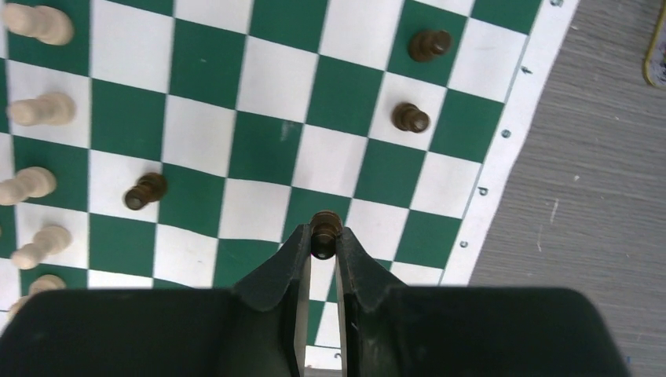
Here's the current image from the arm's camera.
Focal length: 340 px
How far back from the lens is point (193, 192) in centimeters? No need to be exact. 19
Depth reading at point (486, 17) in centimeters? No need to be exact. 18
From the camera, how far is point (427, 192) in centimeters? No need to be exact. 21
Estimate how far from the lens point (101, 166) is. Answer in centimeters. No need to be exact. 18
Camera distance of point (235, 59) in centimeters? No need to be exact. 17
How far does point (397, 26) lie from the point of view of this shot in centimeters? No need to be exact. 18
